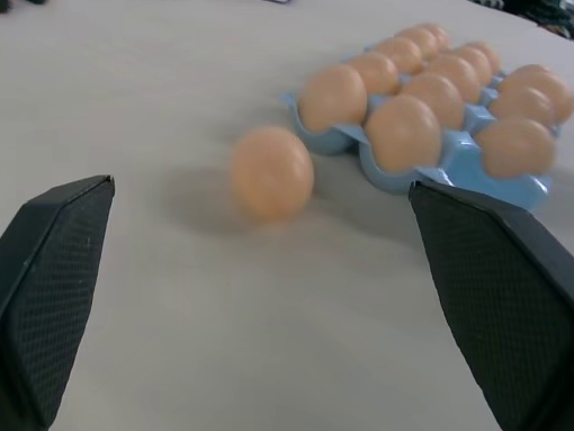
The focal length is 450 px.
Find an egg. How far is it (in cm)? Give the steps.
Location: (403, 129)
Edges: (370, 139), (439, 126)
Span in the image = √((439 - 370)² + (139 - 126)²) = 70 px
True span ≈ 3.5 cm
Distance from the camera = focal length · true span / span in the image = 450 · 3.5 / 70 = 22.5 cm
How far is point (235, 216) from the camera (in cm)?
19.9
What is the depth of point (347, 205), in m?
0.23
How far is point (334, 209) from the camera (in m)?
0.22
